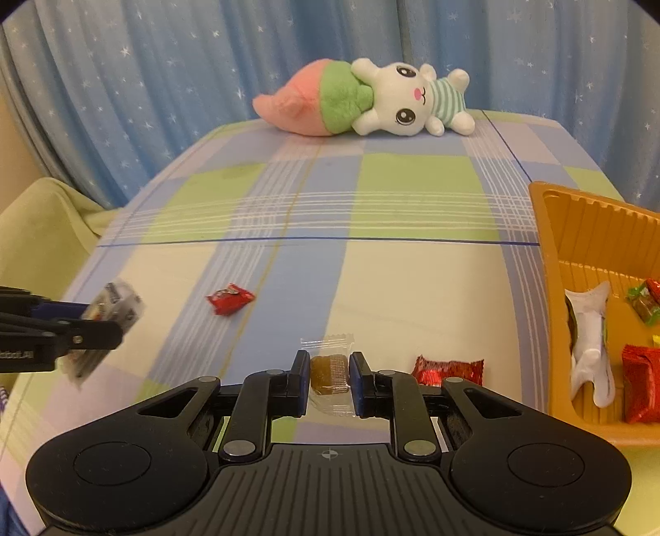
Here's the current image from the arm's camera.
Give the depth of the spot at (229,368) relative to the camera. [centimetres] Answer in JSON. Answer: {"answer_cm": 22.4}
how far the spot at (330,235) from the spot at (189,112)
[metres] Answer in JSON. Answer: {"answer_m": 0.709}
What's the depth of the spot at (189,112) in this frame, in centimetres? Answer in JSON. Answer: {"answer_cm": 70.3}
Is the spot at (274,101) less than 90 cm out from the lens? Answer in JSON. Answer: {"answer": true}
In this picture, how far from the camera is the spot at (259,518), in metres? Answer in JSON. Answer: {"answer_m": 0.038}
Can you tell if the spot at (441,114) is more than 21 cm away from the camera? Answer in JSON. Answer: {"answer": true}
